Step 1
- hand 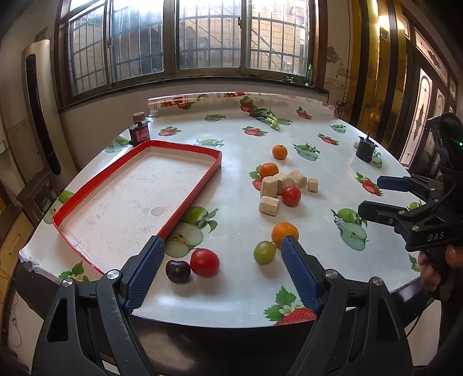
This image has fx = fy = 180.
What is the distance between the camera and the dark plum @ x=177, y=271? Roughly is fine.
0.17 m

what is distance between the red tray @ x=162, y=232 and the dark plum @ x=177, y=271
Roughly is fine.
0.06 m

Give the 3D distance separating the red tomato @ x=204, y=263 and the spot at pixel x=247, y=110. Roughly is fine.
0.69 m

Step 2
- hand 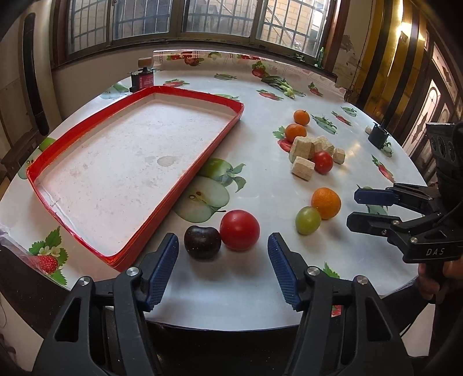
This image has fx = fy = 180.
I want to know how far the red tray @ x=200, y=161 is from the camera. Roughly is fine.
0.18 m

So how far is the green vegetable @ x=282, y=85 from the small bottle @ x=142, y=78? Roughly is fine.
0.44 m

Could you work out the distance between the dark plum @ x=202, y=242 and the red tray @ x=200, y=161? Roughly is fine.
0.09 m

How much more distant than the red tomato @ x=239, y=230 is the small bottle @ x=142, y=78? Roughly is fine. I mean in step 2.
0.20 m

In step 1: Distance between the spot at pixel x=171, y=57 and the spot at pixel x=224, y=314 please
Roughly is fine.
1.71 m

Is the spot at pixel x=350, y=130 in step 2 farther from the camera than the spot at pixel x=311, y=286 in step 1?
yes

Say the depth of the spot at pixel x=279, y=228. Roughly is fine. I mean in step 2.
0.16 m

